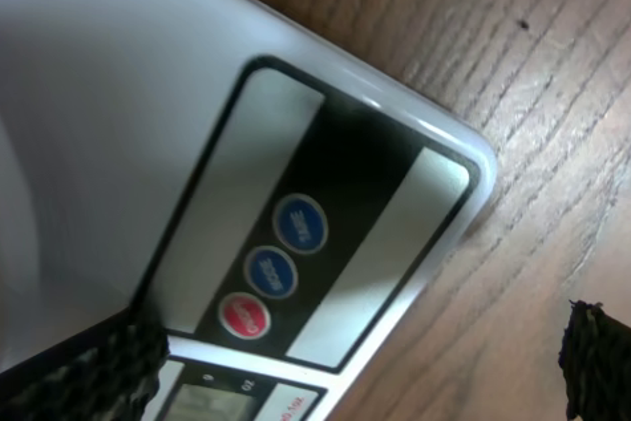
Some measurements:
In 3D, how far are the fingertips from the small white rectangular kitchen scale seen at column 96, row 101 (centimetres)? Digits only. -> 6.9
